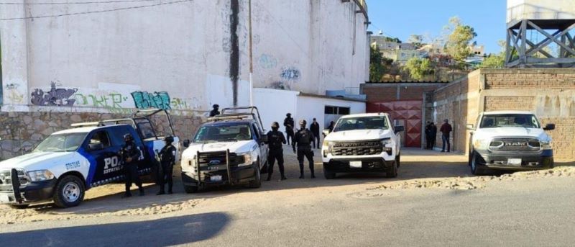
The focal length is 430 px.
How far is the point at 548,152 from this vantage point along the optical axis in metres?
11.2

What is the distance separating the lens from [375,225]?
623 centimetres

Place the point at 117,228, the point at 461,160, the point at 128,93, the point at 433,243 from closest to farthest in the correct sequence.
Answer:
1. the point at 433,243
2. the point at 117,228
3. the point at 461,160
4. the point at 128,93

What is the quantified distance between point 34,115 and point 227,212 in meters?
13.2

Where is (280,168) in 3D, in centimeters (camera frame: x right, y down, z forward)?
(-20, 128, 1225)

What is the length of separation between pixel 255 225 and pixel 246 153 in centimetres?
392

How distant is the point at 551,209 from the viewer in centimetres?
693

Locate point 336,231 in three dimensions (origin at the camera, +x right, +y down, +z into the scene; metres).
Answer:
(0.69, 1.51, 5.98)

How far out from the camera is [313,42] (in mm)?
30875

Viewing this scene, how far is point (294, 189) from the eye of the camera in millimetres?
10438

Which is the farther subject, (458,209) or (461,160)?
(461,160)

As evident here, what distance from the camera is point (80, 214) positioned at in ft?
28.3

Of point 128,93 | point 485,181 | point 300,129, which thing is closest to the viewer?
point 485,181

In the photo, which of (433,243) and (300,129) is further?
(300,129)

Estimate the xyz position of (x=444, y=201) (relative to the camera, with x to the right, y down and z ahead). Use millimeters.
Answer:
(2847, 1407, 7750)

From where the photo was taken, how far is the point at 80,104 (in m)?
18.2

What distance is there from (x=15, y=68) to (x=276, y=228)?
1549cm

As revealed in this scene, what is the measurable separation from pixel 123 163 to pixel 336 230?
6812mm

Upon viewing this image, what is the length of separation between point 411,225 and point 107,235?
14.6 feet

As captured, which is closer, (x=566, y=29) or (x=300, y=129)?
(x=300, y=129)

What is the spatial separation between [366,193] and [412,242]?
359 centimetres

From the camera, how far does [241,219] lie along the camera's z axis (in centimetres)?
695

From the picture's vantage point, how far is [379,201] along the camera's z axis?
7.95m
